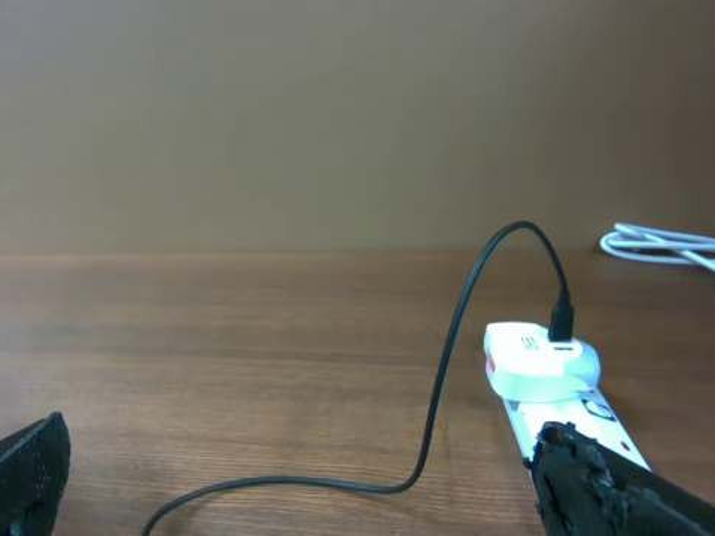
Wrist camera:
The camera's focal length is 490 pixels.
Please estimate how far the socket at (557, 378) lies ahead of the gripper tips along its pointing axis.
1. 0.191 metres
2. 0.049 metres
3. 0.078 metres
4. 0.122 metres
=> 1.
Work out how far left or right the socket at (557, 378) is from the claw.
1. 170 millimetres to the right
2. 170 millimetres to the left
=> 1.
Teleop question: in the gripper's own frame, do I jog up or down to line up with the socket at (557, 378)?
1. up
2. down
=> 2.
